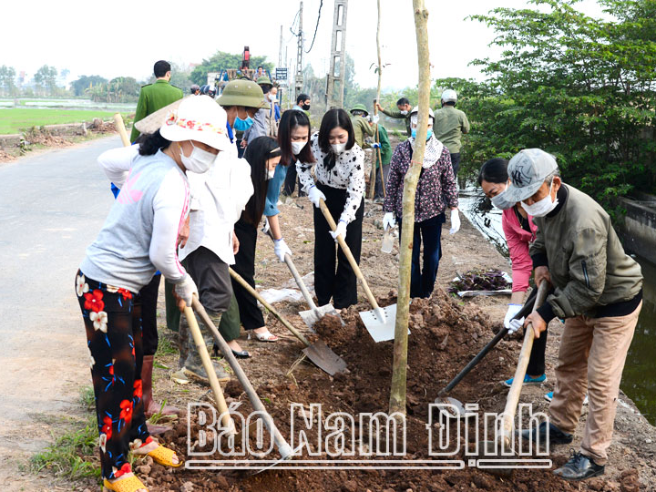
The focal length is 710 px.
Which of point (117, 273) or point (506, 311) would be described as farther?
point (506, 311)

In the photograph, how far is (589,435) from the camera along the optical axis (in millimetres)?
3500

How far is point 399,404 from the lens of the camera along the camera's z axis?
4.07 metres

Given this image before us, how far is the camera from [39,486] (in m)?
3.13

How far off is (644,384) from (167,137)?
5.43 meters

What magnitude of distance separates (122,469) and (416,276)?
3.69m

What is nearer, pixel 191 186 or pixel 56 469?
pixel 56 469

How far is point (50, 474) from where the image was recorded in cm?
323

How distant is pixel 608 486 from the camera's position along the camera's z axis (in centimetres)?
347

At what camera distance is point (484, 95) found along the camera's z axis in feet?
47.3

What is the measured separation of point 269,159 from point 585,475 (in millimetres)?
2701

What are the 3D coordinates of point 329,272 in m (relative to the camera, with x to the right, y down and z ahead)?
(0.01, 0.22, 5.83)

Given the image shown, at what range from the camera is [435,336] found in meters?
5.38

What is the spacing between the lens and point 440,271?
8.27 m

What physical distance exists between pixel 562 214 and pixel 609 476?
1417 mm

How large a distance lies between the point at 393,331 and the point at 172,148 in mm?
2629

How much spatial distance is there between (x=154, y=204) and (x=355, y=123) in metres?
7.17

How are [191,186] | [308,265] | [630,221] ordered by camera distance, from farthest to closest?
[630,221] > [308,265] > [191,186]

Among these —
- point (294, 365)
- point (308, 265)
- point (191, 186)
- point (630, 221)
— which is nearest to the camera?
point (191, 186)

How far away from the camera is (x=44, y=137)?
22213mm

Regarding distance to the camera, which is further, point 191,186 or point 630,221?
point 630,221

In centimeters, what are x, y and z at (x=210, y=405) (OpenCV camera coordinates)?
(-65, 88, 393)

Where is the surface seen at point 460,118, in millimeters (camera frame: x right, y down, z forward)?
(1887, -1809, 10079)
